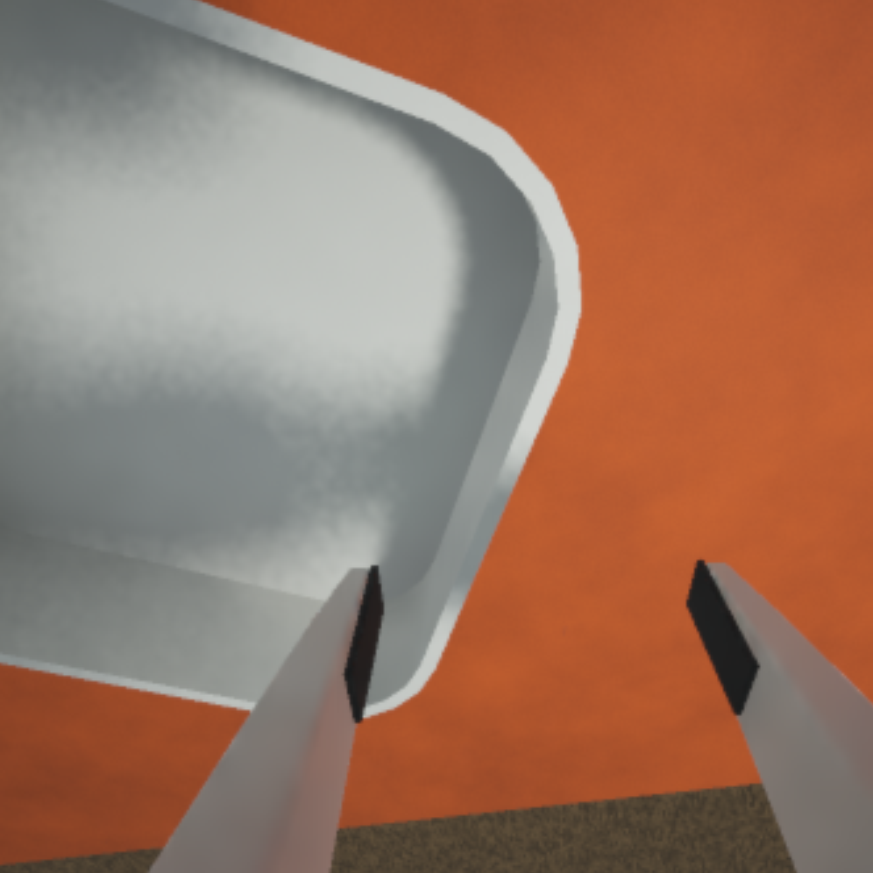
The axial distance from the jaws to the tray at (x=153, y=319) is 7.1 centimeters.
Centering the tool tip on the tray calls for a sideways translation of 10.3 centimeters left.
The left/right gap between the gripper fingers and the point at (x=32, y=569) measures 16.1 centimeters left.
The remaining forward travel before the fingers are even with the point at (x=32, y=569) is 5.8 centimeters.
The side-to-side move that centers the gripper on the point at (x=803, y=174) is 7.2 centimeters right.
